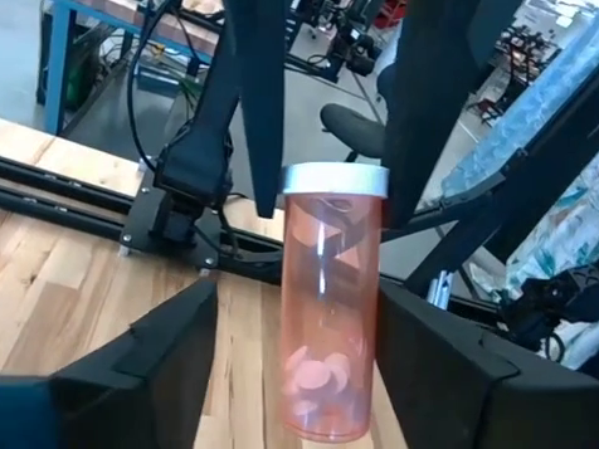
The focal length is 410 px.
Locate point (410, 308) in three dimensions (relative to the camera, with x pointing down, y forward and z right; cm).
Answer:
(1.8, 8.8, 2.3)

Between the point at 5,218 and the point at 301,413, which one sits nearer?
the point at 301,413

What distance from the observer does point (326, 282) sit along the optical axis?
98 mm

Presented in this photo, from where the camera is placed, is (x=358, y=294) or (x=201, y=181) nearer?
(x=358, y=294)

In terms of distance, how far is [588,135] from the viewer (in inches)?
17.38

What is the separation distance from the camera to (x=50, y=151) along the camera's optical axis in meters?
0.567

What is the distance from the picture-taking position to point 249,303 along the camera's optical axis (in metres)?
0.525

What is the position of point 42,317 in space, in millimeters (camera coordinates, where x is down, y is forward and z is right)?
(94, 385, -259)

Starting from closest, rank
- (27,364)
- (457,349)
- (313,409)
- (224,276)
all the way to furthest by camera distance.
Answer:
(457,349)
(313,409)
(27,364)
(224,276)

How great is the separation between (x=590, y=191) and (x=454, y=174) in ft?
3.401

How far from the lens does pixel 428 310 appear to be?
0.089 meters

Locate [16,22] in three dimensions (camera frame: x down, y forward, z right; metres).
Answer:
(-1.323, 2.477, -1.840)

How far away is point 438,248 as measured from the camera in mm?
569

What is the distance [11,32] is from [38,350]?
2.852 metres

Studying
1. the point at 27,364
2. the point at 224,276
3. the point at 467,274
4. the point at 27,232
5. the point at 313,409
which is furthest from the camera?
the point at 467,274

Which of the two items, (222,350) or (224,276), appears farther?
(224,276)

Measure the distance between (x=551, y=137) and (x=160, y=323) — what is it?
1.616 ft

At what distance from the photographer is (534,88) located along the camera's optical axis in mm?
2859

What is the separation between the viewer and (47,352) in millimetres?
364

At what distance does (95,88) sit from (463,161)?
2714 millimetres

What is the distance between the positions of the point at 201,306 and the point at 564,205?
3.048 metres

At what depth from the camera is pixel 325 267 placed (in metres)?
0.098

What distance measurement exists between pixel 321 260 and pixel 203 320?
0.104ft
